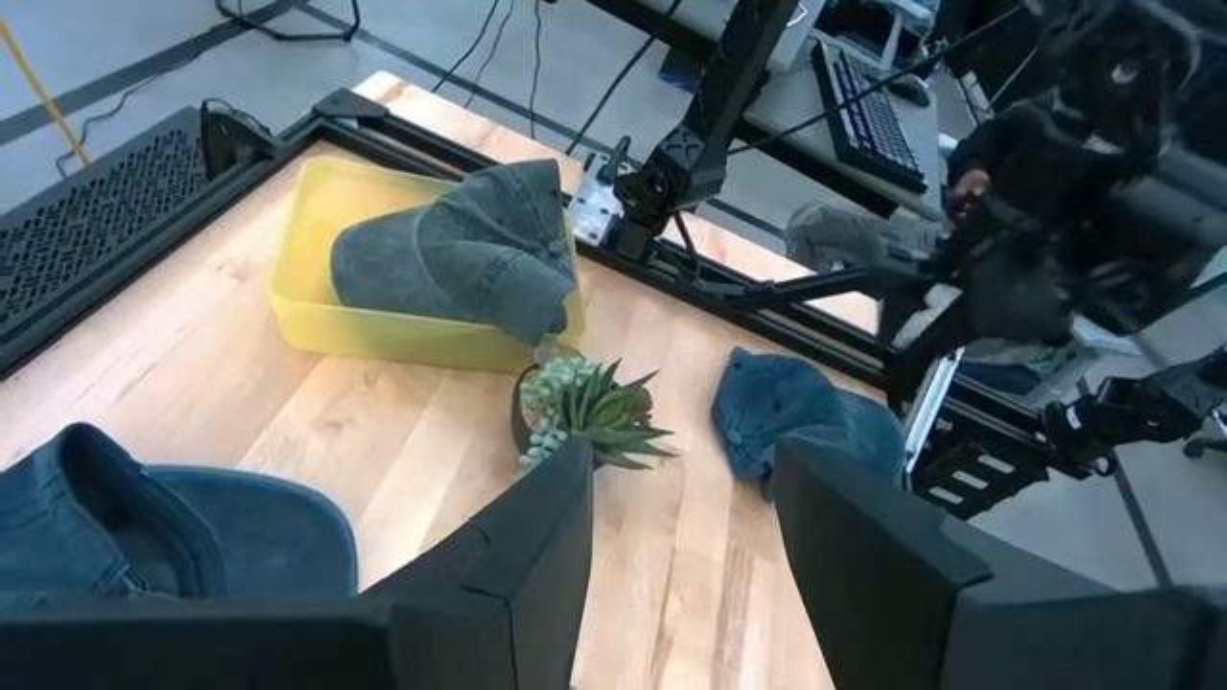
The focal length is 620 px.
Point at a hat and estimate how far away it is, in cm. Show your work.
Pixel: (457, 259)
Edge pixels: (334, 283), (567, 247)
Apparent size = √((567 − 334)² + (283 − 247)²) = 236 px
True size ≈ 19.8 cm
Depth = focal length × true size ÷ apparent size = 620 × 19.8 ÷ 236 = 52.0 cm
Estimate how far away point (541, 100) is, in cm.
260.1
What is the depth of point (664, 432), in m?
0.470
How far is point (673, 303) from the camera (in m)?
0.722
